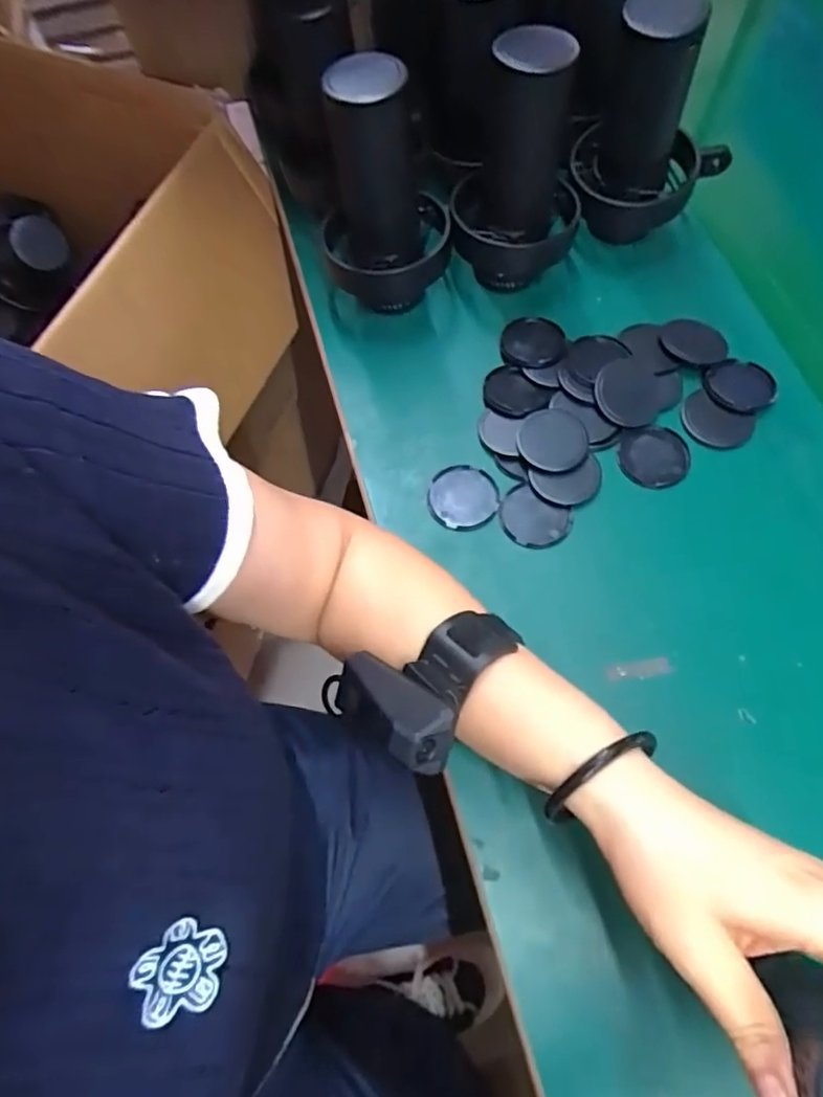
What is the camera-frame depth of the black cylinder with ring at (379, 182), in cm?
44.4
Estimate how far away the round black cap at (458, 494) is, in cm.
44.4
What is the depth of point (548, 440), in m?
0.446
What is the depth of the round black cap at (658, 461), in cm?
45.2
